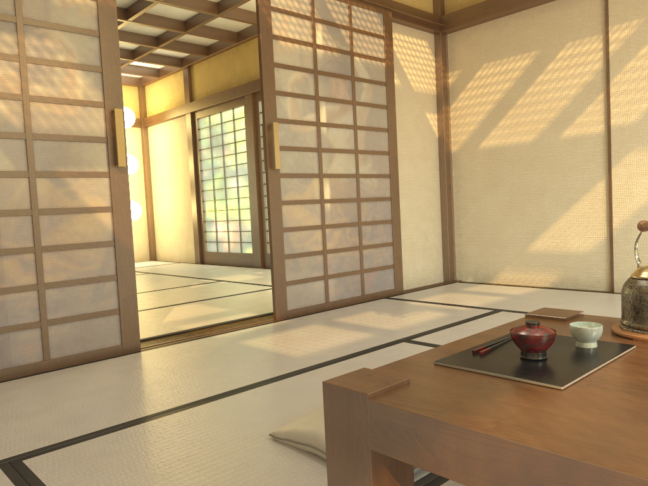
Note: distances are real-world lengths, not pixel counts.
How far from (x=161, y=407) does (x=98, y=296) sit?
1.03 meters

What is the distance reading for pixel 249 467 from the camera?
1569 millimetres

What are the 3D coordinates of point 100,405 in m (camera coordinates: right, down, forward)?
(-0.86, 0.63, 2.16)

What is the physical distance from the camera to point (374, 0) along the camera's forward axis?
437cm

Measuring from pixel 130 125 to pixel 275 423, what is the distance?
7.64 metres

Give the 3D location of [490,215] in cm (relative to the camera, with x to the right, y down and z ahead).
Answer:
(144, -24, 486)

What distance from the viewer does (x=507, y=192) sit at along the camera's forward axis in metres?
4.73

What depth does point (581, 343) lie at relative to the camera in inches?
53.0

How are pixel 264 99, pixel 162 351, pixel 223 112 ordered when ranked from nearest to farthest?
1. pixel 162 351
2. pixel 264 99
3. pixel 223 112

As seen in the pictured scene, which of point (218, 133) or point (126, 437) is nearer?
point (126, 437)

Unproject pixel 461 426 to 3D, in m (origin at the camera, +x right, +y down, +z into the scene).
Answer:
(0.23, 0.30, 0.93)

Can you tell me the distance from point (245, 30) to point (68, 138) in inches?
188

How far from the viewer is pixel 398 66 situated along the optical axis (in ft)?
15.4

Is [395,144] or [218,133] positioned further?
[218,133]

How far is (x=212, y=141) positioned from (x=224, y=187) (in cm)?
72

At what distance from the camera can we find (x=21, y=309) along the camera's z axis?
266 centimetres

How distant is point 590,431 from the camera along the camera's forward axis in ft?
2.89

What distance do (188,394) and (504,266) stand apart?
131 inches

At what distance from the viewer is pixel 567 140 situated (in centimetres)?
433

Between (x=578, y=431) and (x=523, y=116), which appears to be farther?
(x=523, y=116)

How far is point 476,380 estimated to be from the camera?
45.7 inches

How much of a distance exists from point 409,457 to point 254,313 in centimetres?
303

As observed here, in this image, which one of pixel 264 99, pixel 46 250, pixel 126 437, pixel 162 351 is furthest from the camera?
pixel 264 99
